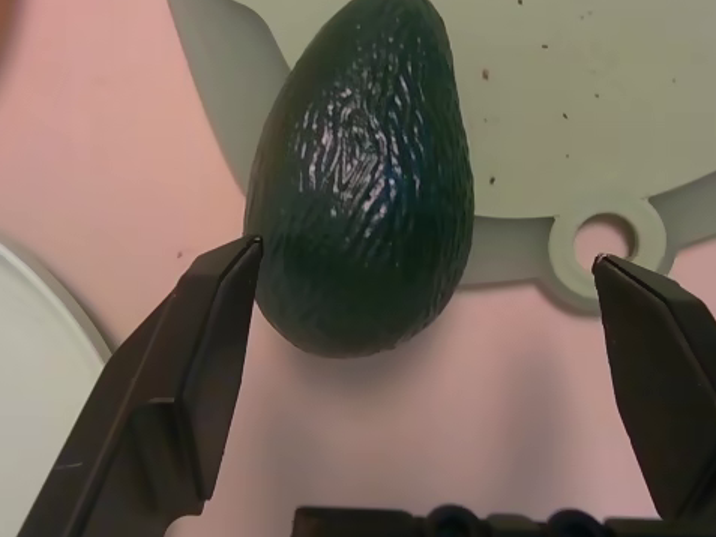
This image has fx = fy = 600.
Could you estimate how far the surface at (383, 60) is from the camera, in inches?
About 4.9 in.

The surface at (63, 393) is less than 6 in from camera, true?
no

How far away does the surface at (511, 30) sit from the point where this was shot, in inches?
About 6.6 in.

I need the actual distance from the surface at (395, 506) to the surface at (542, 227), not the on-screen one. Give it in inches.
Just about 4.4 in.

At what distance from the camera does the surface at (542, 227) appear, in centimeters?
18.1 cm from the camera.

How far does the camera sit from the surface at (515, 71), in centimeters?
It's 16.9 cm away.

